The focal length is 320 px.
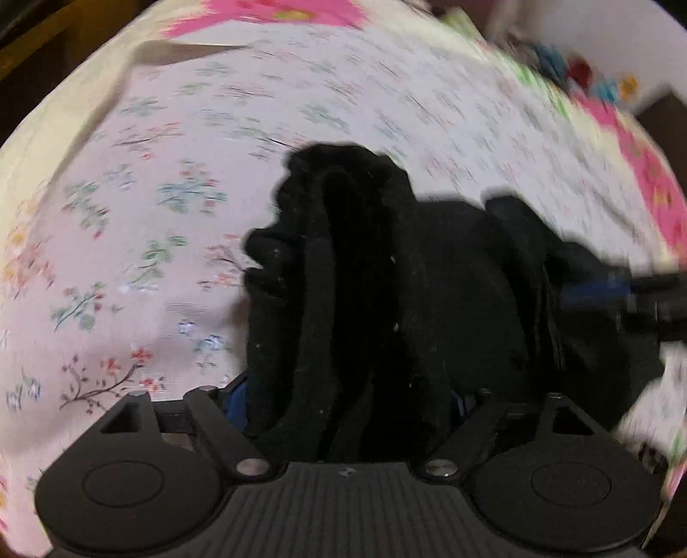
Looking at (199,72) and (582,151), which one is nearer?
(199,72)

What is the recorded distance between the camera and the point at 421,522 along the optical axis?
0.141ft

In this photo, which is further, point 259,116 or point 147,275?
point 259,116

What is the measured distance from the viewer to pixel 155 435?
0.064 meters

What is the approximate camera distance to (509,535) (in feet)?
0.119

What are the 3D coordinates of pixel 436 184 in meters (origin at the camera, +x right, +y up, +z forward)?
(0.079, 0.099, 0.267)

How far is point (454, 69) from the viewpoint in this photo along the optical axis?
17.67 inches

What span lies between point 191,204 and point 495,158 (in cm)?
34.1

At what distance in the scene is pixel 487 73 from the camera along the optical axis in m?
0.482

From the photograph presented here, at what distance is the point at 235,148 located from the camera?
0.216 metres

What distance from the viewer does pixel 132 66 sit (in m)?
0.207

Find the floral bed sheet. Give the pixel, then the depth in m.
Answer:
(150, 214), 0.174 m

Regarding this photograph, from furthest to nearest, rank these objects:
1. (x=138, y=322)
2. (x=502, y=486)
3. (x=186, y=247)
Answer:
(x=186, y=247) → (x=138, y=322) → (x=502, y=486)

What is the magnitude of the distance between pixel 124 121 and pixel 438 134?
31.8 cm

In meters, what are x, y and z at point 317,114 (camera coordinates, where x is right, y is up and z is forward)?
(-0.028, 0.170, 0.265)

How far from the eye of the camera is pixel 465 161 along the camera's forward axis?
1.004 feet

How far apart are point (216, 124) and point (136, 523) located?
0.891 feet

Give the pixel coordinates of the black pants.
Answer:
(386, 279)

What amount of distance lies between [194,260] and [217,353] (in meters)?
0.057
